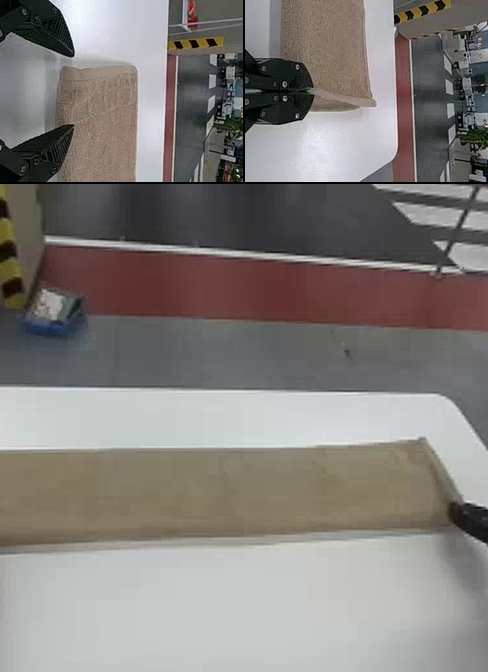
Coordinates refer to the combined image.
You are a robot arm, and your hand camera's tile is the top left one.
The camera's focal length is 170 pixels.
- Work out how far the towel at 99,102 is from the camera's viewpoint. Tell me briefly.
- Somewhere near 0.24 m.
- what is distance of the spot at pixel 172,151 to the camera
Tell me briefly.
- Roughly 3.12 m from the viewpoint.
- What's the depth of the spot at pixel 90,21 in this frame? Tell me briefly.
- Approximately 0.23 m.
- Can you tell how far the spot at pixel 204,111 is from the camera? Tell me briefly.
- It's roughly 5.57 m from the lens.
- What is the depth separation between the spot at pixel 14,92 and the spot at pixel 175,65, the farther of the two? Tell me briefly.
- The spot at pixel 175,65 is 2.80 m farther back.
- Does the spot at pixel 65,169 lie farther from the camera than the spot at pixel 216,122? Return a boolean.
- false
